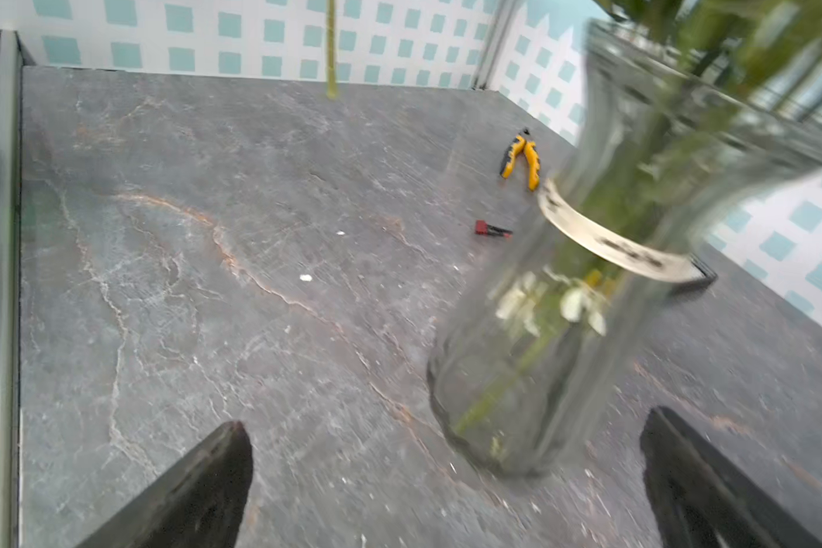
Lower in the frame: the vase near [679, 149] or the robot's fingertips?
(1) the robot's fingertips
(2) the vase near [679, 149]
(1)

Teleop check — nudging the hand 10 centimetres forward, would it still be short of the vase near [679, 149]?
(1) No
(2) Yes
(1)

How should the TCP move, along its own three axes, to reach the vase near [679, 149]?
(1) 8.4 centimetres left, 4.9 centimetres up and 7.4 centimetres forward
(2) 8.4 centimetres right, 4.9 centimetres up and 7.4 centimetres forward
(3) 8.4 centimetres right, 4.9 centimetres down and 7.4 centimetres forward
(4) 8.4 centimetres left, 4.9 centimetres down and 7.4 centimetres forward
(2)

